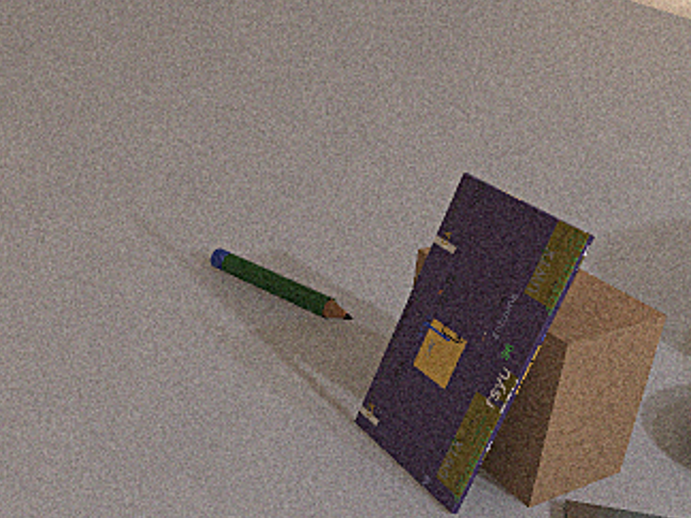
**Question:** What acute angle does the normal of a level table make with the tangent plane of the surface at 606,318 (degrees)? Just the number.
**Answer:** 90

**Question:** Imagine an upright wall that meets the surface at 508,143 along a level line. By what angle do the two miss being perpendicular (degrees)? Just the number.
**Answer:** 0

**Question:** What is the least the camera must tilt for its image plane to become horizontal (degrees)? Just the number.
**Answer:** 65

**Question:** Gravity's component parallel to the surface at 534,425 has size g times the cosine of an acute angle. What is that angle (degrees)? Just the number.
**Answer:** 0

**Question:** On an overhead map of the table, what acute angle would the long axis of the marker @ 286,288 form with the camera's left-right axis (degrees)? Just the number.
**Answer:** 38

